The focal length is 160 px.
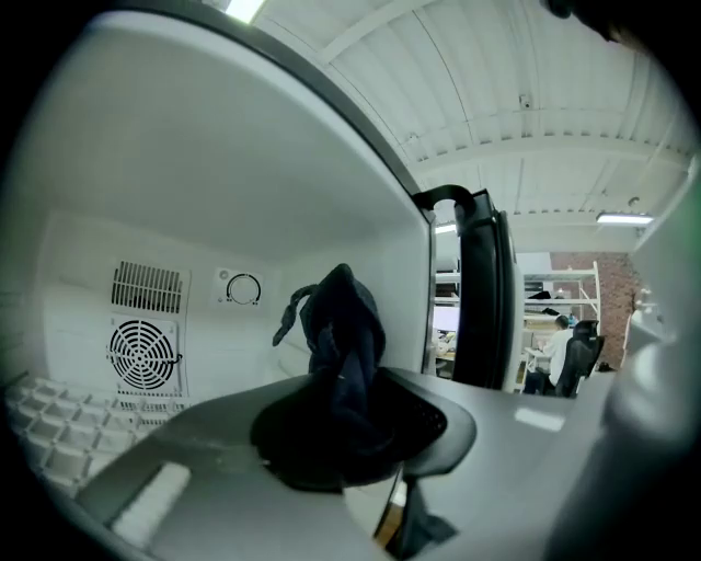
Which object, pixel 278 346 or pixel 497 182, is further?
pixel 497 182

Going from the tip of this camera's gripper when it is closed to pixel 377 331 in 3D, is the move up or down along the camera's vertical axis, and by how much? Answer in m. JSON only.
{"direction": "up", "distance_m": 0.026}

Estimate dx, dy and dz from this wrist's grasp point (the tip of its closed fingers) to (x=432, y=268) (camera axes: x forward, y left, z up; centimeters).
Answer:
(0.6, -4.8, 6.6)

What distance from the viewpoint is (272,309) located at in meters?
0.223

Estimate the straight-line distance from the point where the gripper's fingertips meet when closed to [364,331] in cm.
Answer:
3.0

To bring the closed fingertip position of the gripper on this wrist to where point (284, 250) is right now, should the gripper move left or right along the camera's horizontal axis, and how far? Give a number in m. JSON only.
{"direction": "left", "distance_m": 0.089}

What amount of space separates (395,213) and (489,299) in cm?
8.1

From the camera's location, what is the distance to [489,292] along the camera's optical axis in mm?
89

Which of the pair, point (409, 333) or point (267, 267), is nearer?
point (409, 333)

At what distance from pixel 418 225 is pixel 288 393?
124 mm

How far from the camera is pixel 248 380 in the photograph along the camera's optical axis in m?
0.190

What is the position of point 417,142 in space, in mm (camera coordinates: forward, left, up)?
(1403, -664, 1557)

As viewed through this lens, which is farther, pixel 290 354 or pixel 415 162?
pixel 415 162

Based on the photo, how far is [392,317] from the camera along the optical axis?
114 mm

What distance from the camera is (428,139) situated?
4.367 feet

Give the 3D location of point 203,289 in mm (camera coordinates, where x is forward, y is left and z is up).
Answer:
(158, 185, -4)

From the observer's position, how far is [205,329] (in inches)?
6.21

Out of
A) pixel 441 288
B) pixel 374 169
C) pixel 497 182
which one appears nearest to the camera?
pixel 374 169

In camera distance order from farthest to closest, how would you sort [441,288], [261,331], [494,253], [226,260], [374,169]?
[441,288] → [261,331] → [226,260] → [494,253] → [374,169]

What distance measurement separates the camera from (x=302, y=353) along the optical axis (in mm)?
176

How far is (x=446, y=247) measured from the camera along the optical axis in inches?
126.27

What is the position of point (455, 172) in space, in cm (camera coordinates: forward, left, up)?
(166.2, -123.9, 143.4)

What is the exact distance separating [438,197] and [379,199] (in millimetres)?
54

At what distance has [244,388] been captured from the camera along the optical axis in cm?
18.4

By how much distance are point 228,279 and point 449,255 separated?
3950mm

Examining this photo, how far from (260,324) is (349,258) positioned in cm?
16.6

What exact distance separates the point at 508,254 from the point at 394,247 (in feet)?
0.270
